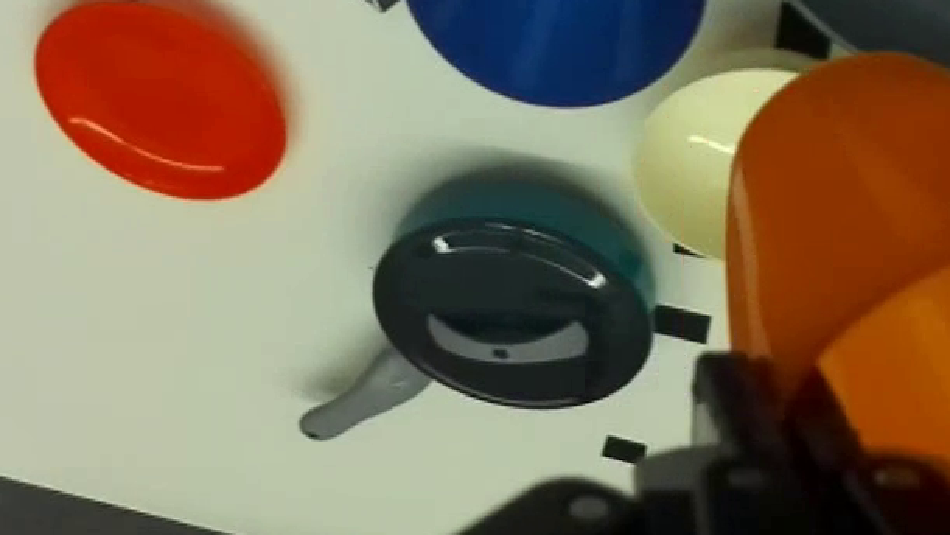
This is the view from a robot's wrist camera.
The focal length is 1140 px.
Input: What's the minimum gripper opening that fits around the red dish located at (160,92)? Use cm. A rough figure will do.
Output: 10 centimeters.
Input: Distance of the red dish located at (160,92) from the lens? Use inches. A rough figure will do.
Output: 17 inches.
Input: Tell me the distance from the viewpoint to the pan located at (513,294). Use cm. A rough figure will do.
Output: 44 centimeters.
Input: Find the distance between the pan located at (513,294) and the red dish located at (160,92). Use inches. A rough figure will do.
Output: 6 inches.
